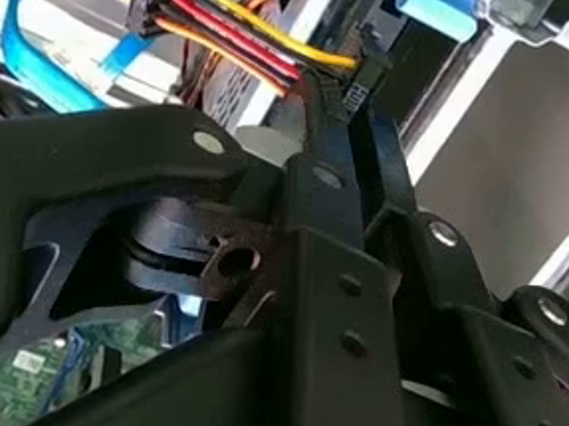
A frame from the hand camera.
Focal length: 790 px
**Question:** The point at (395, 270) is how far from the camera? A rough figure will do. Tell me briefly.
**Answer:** 0.13 meters from the camera.

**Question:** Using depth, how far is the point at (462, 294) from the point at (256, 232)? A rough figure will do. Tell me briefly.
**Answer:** Straight line: 0.03 meters.

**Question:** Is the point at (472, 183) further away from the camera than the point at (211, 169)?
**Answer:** yes

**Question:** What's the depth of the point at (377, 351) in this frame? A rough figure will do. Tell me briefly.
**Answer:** The point at (377, 351) sits about 0.09 meters away.

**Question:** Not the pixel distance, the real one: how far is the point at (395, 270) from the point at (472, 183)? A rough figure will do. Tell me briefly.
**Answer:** Around 0.16 meters.

